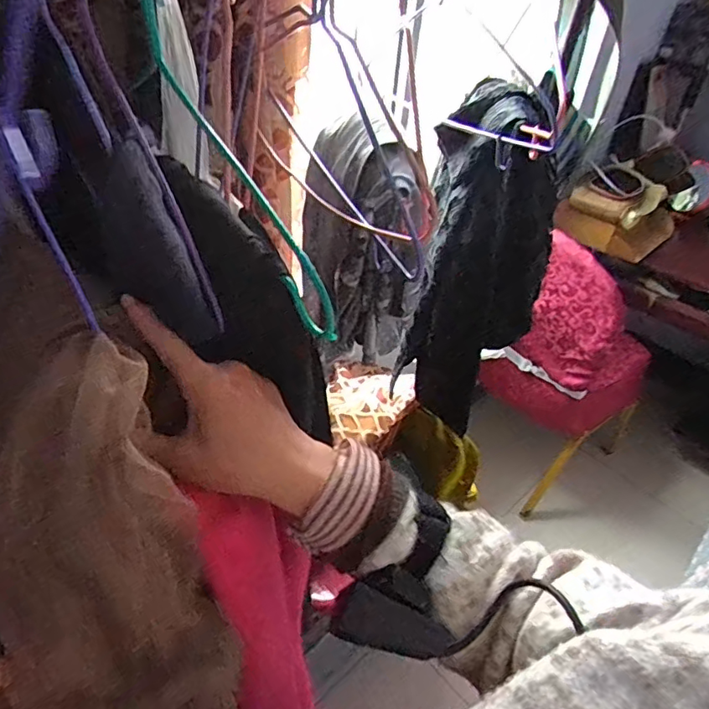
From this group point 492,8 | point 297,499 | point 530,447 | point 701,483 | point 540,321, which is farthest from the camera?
point 701,483

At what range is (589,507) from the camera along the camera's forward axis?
1.850 metres

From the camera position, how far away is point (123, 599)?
0.260 meters

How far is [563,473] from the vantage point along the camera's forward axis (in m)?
1.820

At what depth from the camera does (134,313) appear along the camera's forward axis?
34.1cm

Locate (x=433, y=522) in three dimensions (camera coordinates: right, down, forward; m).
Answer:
(0.053, 0.113, 0.359)

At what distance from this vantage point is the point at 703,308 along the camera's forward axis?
70.76 inches

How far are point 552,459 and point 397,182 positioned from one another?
1.524 meters

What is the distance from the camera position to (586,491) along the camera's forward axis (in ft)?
6.001

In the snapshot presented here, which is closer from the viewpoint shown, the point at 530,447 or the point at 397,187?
the point at 397,187

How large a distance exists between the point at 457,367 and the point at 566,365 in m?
0.714

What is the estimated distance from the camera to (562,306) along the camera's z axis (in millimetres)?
1325

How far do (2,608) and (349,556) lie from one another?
18.1cm

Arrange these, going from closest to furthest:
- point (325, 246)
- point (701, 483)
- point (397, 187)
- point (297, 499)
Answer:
point (297, 499) < point (397, 187) < point (325, 246) < point (701, 483)

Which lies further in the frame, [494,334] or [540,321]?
[540,321]

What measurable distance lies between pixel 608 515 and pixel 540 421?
17.94 inches

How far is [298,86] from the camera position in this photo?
2.462 ft

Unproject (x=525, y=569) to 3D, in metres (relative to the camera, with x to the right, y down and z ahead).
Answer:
(0.114, 0.144, 0.357)

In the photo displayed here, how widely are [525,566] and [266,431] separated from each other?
19.5cm

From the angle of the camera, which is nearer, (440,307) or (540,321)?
(440,307)

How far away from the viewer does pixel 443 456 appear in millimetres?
1193

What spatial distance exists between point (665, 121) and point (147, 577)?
187.3 centimetres

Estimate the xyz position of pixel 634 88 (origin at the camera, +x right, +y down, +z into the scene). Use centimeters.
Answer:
(83.2, -79.0, 158.3)
